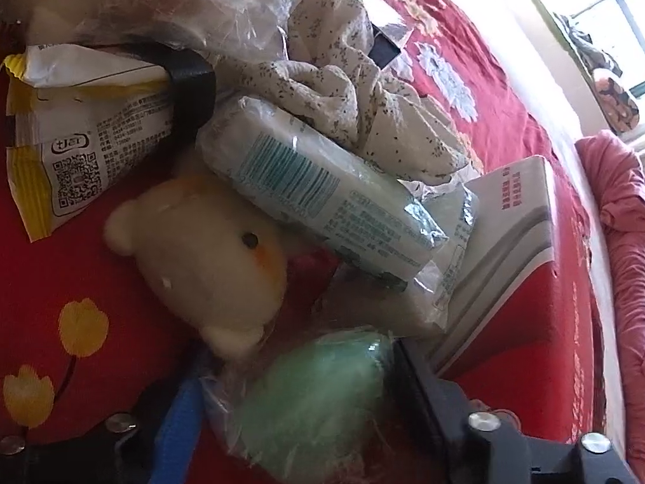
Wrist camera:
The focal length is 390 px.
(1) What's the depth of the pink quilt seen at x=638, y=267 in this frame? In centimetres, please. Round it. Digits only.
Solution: 69
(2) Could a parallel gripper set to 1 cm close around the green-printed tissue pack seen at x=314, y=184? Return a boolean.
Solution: False
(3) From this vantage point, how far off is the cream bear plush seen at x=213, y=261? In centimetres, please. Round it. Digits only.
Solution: 10
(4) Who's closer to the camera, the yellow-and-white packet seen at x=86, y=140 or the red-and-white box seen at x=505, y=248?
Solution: yellow-and-white packet
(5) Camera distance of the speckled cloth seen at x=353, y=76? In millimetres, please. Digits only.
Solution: 118
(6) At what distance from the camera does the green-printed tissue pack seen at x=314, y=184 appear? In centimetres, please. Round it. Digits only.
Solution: 10
